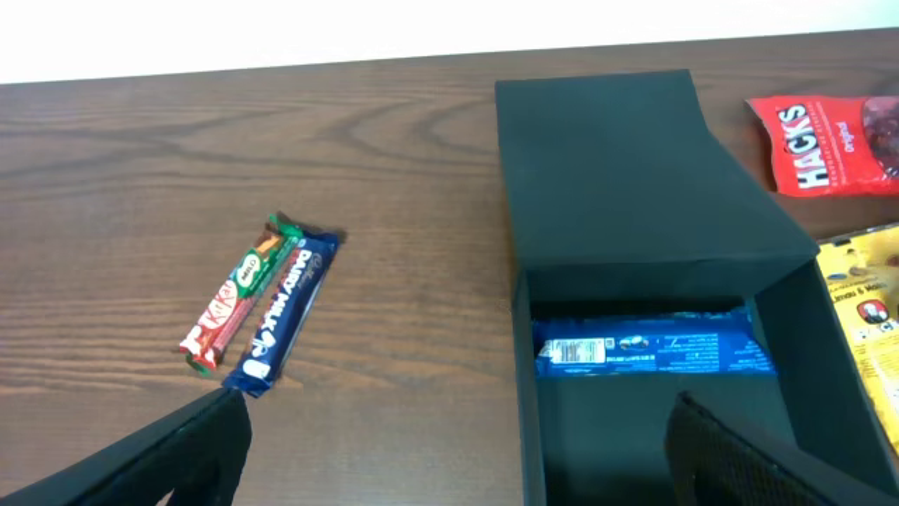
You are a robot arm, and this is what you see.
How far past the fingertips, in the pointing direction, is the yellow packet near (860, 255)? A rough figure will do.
0.25 m
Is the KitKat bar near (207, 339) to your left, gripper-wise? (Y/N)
Y
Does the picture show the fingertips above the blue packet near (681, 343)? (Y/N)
N
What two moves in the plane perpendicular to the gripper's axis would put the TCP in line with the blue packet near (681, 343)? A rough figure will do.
right 0.16 m, then down 0.13 m
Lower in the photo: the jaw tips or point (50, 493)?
point (50, 493)
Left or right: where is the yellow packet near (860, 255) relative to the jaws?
right
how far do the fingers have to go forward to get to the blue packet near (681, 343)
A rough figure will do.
0.19 m
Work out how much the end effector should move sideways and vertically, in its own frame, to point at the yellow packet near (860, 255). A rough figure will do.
right 0.32 m, then down 0.08 m
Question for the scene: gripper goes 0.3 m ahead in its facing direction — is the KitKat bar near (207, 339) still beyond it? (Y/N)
N
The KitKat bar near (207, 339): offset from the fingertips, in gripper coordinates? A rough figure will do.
left 0.20 m, then down 0.15 m, then forward 0.23 m
